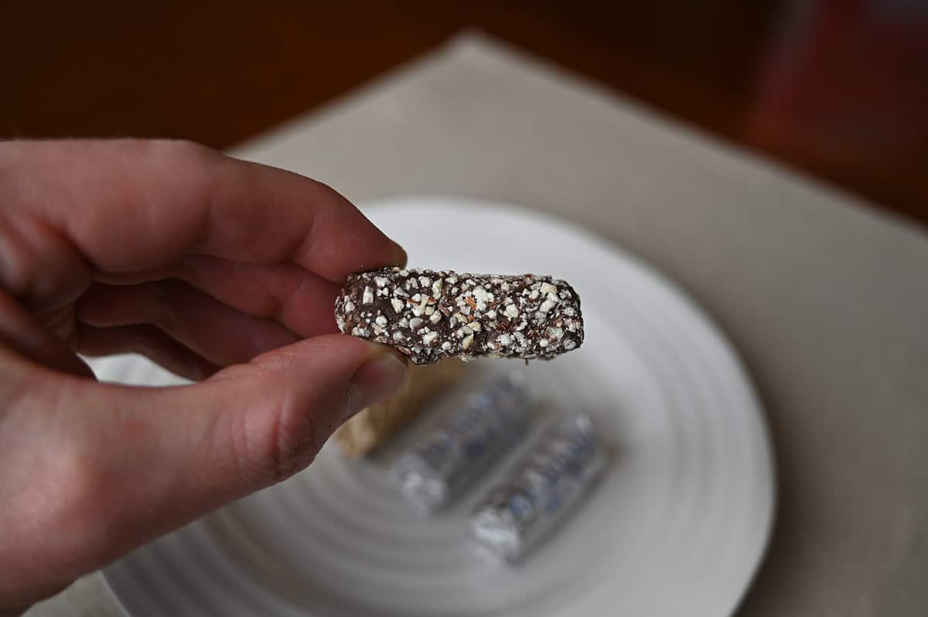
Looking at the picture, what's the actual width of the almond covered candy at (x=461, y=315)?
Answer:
0.6 inches
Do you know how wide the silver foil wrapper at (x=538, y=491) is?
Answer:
0.6 inches
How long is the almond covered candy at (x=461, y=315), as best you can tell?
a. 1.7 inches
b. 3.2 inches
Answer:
a. 1.7 inches
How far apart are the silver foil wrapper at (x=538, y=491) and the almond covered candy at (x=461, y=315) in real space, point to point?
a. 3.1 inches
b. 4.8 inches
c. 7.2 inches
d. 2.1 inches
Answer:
d. 2.1 inches
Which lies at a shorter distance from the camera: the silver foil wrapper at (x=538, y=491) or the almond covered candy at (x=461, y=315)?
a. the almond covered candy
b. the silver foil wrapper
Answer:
a. the almond covered candy
